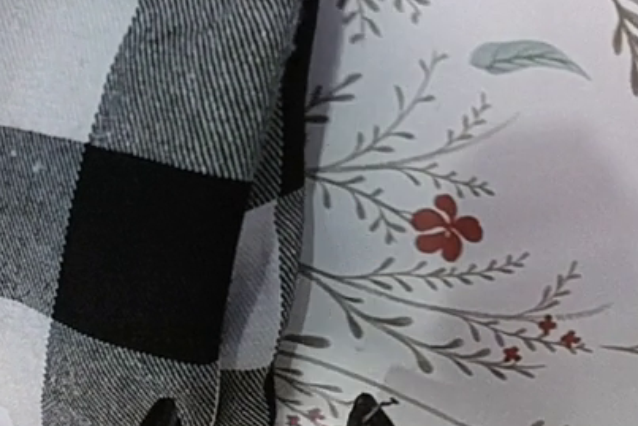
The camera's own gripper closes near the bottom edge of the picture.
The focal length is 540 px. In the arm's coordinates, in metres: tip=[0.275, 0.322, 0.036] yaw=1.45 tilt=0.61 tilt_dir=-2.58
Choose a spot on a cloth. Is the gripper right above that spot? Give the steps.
Cloth: at (26, 81)
Going straight down, the gripper lands at: (311, 367)
Error right in the picture ≈ -0.045 m
Error up in the picture ≈ 0.066 m
Picture right, in the arm's axes = (cos(yaw), sin(yaw)) = (cos(1.45), sin(1.45)) = (0.121, 0.993)
Picture up, in the arm's axes = (-sin(yaw), cos(yaw)) = (-0.993, 0.121)
Move = error right × picture right + error up × picture up = -0.045 × (0.121, 0.993) + 0.066 × (-0.993, 0.121) = (-0.071, -0.037) m
Goal = tip + move = (0.275, 0.322) + (-0.071, -0.037) = (0.204, 0.285) m
Length of the move = √((-0.071)² + (-0.037)²) = 0.080 m
Lined up (within 0.02 m)? 0.080 ≥ 0.02, so no
